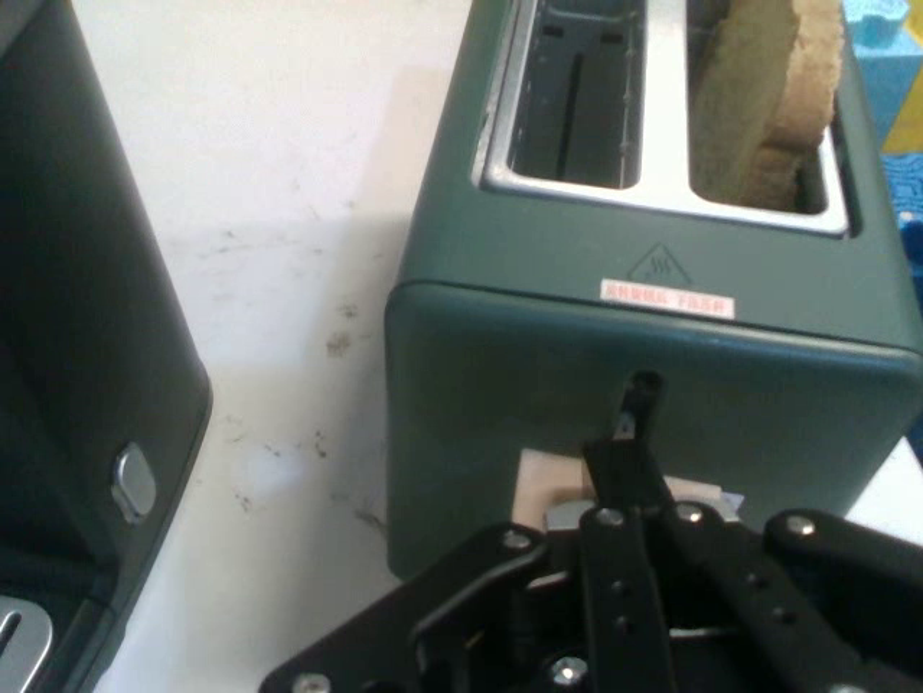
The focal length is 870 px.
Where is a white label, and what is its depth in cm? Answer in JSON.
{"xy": [620, 292], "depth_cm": 20.1}
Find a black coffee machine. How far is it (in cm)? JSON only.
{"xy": [104, 383], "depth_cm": 26.8}
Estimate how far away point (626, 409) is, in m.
0.214
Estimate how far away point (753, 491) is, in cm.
23.2
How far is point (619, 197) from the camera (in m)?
0.222
